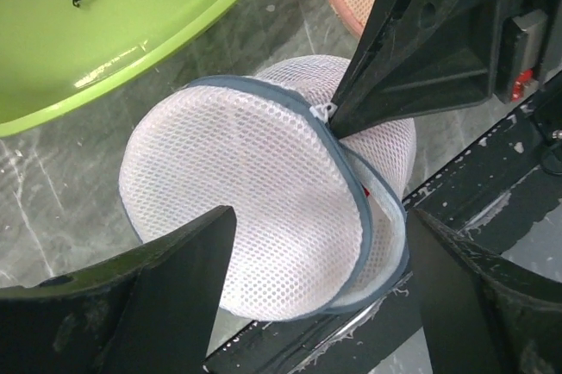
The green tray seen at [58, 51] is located 30.6 centimetres from the end effector's fingertips.
